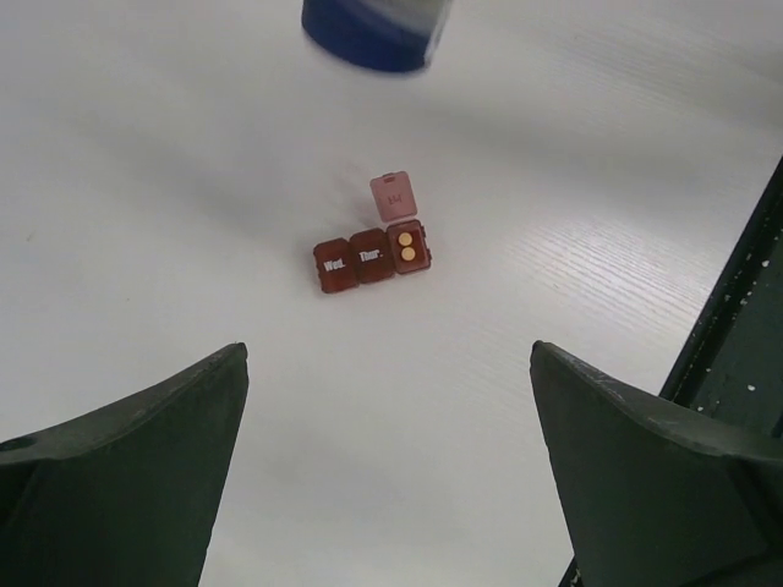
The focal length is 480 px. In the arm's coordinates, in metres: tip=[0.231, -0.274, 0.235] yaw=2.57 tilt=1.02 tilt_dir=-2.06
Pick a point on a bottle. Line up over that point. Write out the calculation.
Bottle: pixel (382, 36)
Where the gripper would land: (432, 358)
Offset right in the picture ~ -0.002 m
Offset up in the picture ~ 0.106 m
Picture right, in the arm's axes = (cos(yaw), sin(yaw)) = (cos(2.57), sin(2.57)) = (-0.841, 0.541)
Picture up, in the arm's axes = (-sin(yaw), cos(yaw)) = (-0.541, -0.841)
Move = offset right * picture right + offset up * picture up = -0.002 * (-0.841, 0.541) + 0.106 * (-0.541, -0.841) = (-0.056, -0.090) m
Target = tip + move = (0.231, -0.274) + (-0.056, -0.090) = (0.175, -0.364) m
Distance to move = sqrt((-0.056)**2 + (-0.090)**2) = 0.106 m
Lined up to begin with (within 0.02 m)? 0.106 >= 0.02, so no
